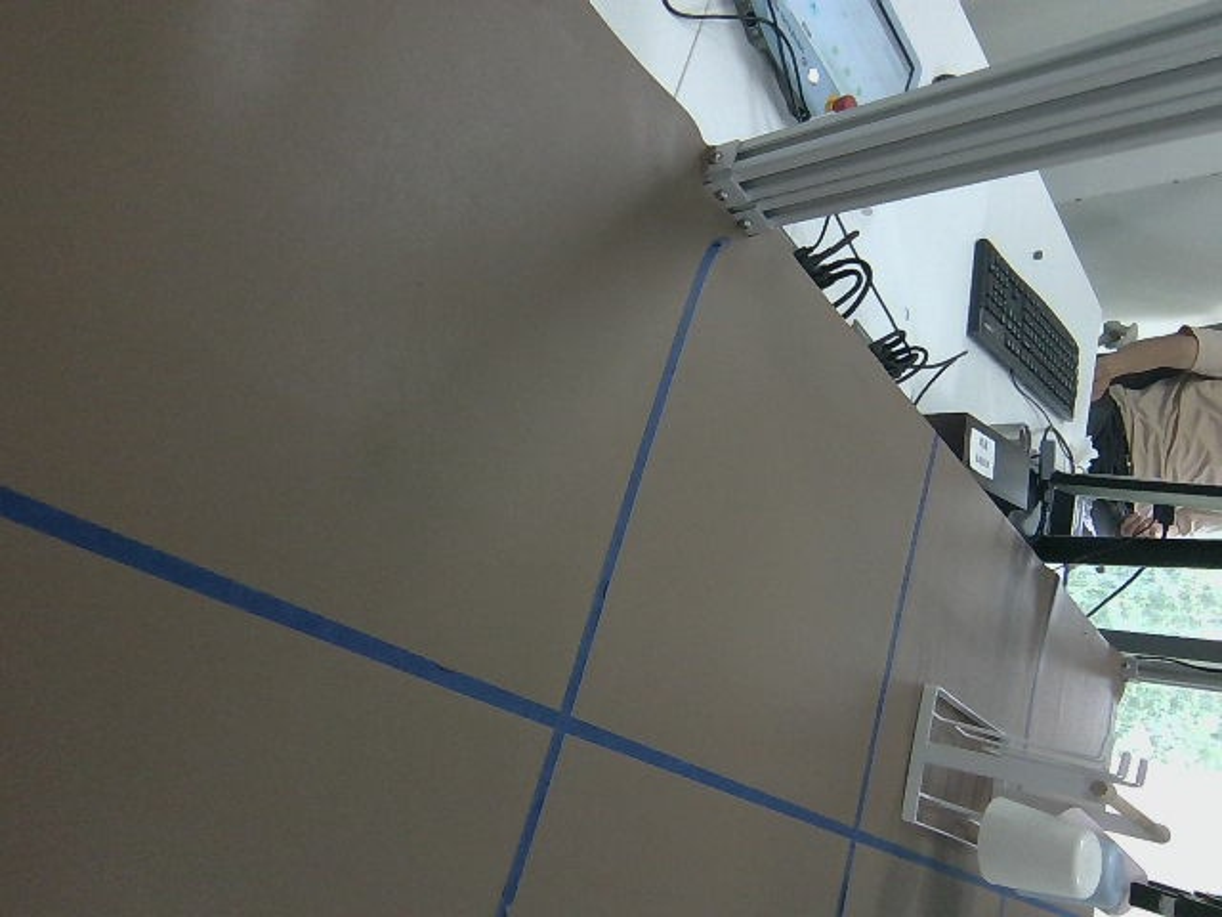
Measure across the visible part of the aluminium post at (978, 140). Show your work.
True span ~ 6.2 cm
Edges: (960, 77), (990, 178)
Span in pixels = sqrt((990 - 960)**2 + (178 - 77)**2) = 105 px
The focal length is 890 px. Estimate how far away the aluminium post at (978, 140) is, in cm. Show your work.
Depth = focal length * true span / span in pixels = 890 * 6.2 / 105 = 52.6 cm
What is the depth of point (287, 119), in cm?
39.9
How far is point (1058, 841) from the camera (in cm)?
75.9
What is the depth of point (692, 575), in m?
0.61
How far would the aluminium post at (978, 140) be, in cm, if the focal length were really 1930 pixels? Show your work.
Depth = focal length * true span / span in pixels = 1930 * 6.2 / 105 = 114.0 cm
